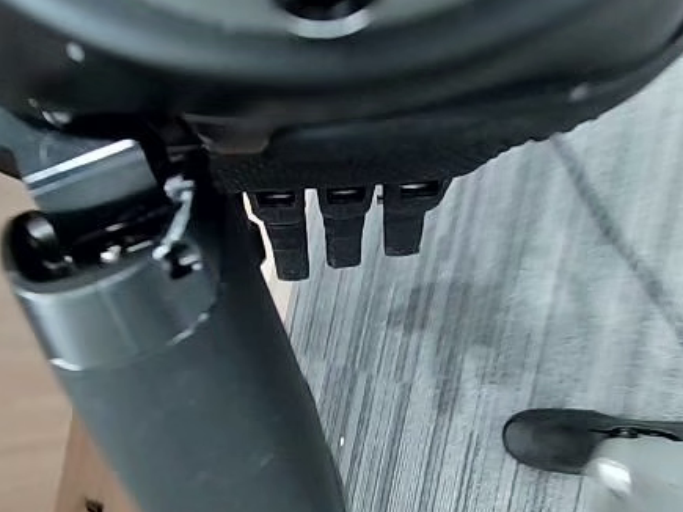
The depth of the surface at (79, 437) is 0.669 metres.
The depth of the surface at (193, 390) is 0.057 metres.
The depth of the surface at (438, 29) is 0.047 metres.
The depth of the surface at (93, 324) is 0.051 metres.
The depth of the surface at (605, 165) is 0.587 metres.
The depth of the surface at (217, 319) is 0.059 metres.
